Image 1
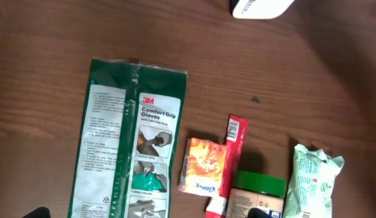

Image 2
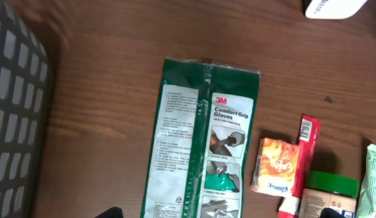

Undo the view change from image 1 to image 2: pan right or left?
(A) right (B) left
(A)
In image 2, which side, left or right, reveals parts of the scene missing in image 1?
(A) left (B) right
(A)
